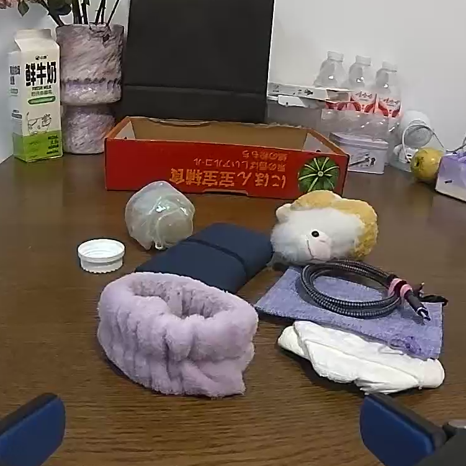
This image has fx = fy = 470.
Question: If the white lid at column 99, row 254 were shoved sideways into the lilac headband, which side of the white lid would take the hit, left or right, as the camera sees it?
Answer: Right.

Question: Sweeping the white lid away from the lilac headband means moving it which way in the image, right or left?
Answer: Left.

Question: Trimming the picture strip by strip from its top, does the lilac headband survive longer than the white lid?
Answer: Yes.

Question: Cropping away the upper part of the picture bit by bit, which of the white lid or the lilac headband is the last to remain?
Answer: The lilac headband.

